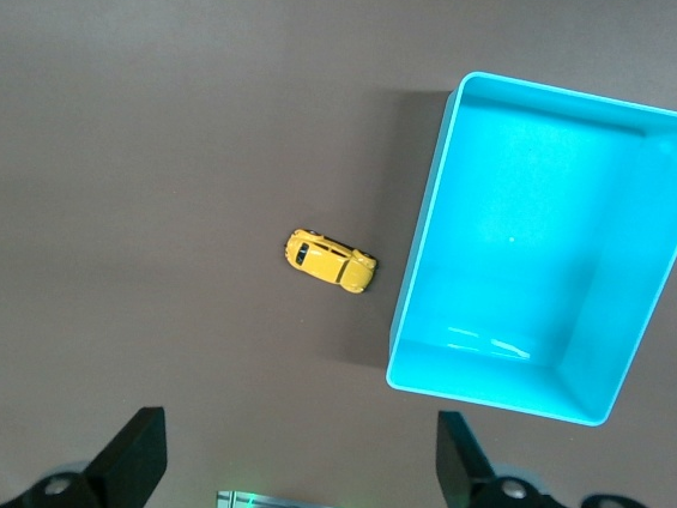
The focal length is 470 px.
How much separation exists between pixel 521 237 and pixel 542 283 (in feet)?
0.205

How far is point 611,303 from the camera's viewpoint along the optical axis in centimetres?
47.5

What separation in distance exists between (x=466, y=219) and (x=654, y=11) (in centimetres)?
27.7

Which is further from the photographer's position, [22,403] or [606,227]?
[22,403]

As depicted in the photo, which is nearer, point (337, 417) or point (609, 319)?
point (609, 319)

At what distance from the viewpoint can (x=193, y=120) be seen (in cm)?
51.5

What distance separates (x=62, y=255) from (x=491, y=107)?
0.535 metres

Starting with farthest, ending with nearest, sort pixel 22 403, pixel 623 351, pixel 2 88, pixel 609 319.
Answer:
pixel 22 403 > pixel 2 88 > pixel 609 319 > pixel 623 351

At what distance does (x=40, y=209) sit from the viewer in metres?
0.552

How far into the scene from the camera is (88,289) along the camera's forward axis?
1.901 feet

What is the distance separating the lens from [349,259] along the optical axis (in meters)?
0.527

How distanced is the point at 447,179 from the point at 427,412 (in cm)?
30.6

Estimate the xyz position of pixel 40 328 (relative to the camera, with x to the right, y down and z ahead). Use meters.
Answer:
(-0.389, 0.098, 0.599)

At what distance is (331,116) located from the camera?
508mm

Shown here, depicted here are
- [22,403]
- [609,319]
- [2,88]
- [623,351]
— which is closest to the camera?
[623,351]

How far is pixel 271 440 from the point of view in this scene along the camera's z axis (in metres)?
0.633

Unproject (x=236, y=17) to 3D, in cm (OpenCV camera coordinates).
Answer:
(-10.7, -24.9, 48.3)

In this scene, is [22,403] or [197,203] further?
[22,403]

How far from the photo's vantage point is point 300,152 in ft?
1.709

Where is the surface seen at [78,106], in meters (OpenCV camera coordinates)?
(-0.293, -0.167, 0.515)

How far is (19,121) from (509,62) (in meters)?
0.549

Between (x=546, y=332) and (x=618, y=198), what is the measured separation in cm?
17.6

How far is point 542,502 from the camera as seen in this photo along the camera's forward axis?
0.332ft
